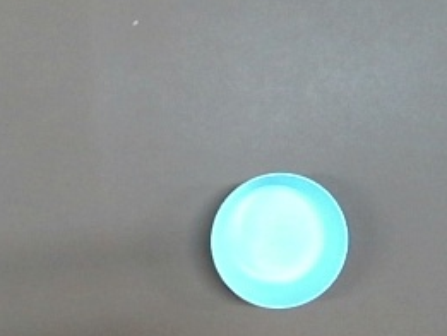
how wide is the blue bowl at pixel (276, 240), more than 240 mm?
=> Nope
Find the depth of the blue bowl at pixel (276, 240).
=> 611 mm
